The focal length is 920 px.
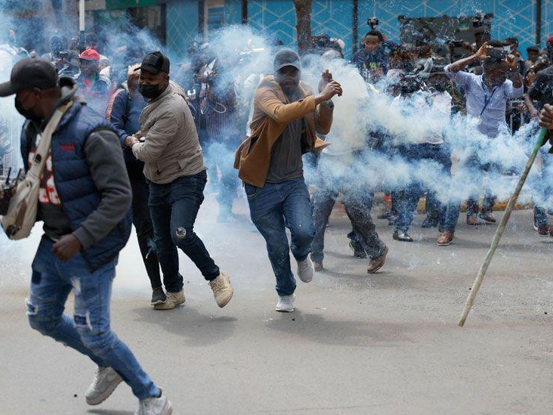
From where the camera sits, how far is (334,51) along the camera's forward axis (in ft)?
29.5

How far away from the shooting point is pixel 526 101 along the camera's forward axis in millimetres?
9819

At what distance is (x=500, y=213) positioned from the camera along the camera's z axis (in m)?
11.5

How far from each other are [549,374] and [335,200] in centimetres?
352

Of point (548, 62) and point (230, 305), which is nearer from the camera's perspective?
point (230, 305)

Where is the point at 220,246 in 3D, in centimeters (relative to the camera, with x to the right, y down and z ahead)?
(-55, 38, 914)

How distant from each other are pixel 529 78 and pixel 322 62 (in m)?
4.78

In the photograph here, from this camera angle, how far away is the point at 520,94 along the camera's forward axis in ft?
34.8

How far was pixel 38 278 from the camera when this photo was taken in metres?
4.12

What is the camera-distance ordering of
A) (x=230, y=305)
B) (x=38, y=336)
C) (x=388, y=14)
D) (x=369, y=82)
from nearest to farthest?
(x=38, y=336) → (x=230, y=305) → (x=369, y=82) → (x=388, y=14)

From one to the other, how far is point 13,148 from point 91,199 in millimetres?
7028

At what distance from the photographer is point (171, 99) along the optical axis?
241 inches

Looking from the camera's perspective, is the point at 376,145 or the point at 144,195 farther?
the point at 376,145

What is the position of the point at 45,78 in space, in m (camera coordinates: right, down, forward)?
(-0.98, -0.54, 3.90)

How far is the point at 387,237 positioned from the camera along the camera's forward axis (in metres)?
9.72

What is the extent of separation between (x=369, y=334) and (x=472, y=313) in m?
0.95

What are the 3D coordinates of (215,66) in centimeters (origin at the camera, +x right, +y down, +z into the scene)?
(-73, -170, 1113)

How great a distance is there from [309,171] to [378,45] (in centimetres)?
229

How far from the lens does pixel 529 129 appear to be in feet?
34.2

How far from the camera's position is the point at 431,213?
10.3 m

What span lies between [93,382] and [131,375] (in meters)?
0.38

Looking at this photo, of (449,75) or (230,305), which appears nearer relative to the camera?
(230,305)

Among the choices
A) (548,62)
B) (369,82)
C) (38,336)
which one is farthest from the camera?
(548,62)
